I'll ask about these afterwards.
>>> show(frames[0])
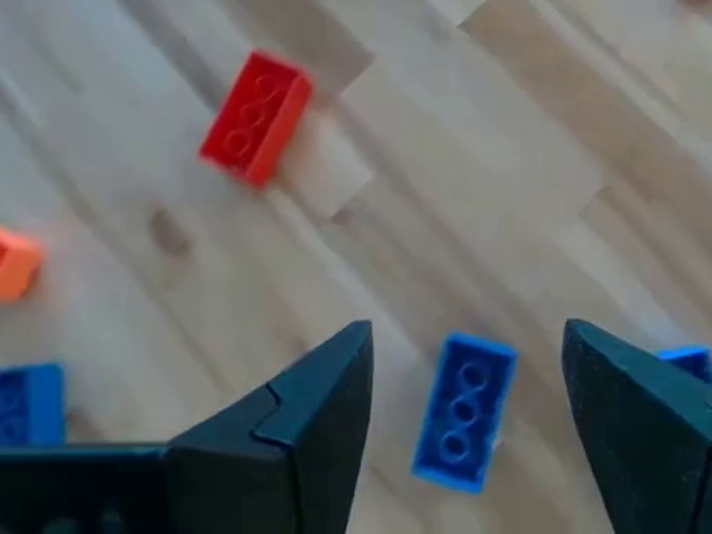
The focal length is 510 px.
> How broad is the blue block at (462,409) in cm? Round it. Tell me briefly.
About 3 centimeters across.
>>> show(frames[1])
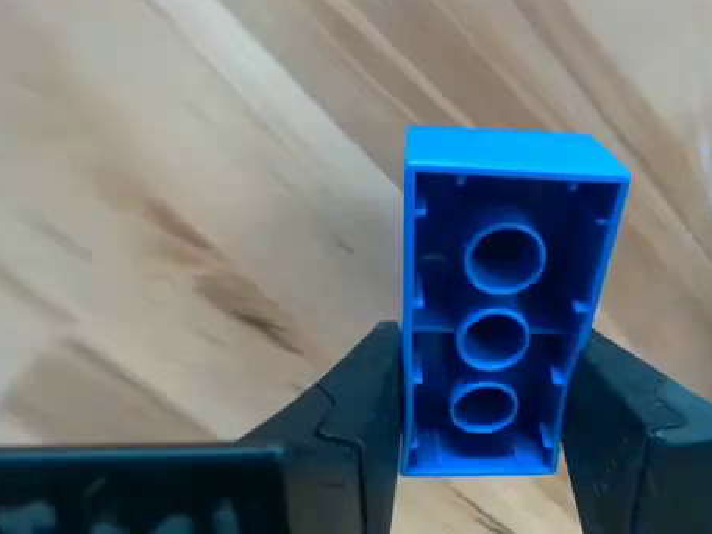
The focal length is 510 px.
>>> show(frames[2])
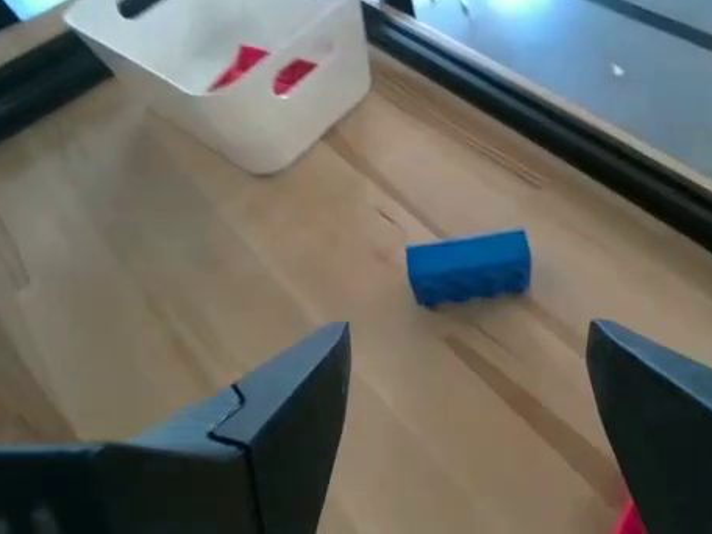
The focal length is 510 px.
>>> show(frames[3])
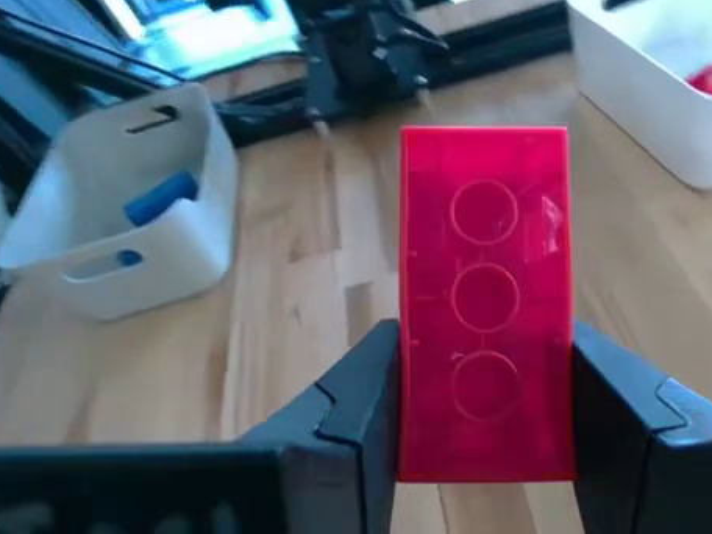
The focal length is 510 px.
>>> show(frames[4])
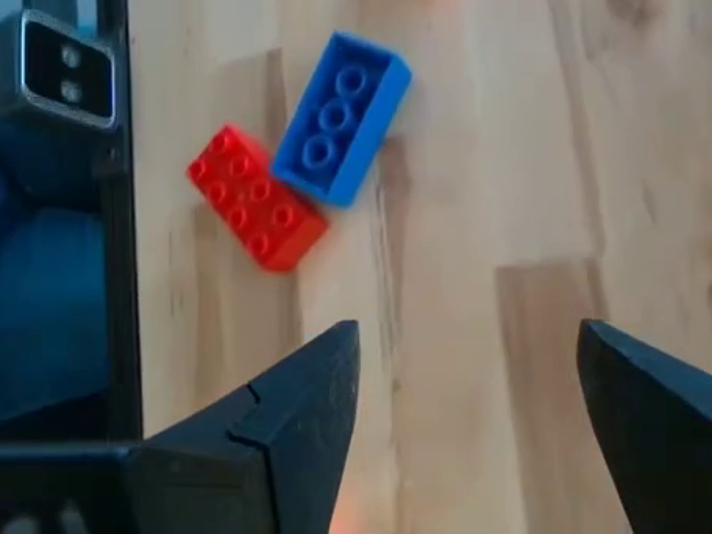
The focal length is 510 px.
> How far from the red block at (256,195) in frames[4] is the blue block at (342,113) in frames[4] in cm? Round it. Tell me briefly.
Somewhere around 5 centimeters.
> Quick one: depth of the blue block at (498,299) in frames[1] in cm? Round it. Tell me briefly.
Somewhere near 8 centimeters.
